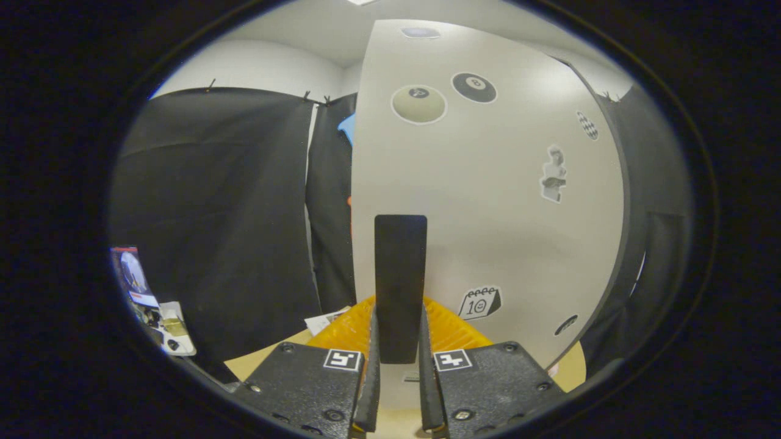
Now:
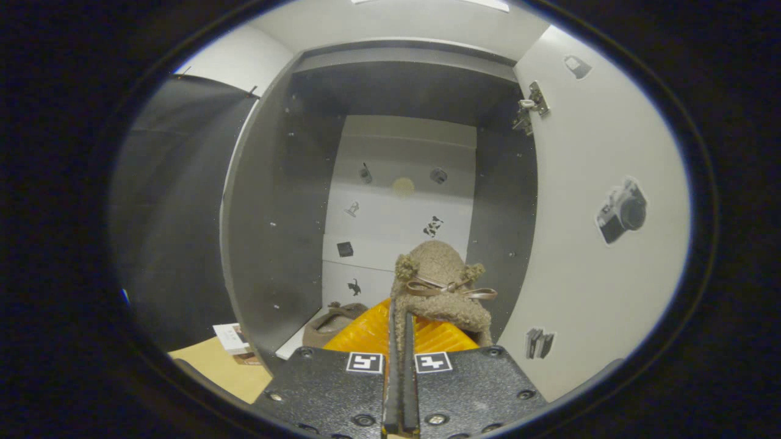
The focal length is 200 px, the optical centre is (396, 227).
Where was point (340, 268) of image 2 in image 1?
hidden
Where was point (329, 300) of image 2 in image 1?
hidden
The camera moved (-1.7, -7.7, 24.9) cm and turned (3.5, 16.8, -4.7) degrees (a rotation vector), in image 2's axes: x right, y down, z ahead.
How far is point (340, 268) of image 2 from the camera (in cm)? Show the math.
Same point in image 1: hidden, so can't triangulate
Depth by eye ≈ 46.7 cm
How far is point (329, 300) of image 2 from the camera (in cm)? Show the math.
Same point in image 1: hidden, so can't triangulate
Depth by eye ≈ 47.2 cm
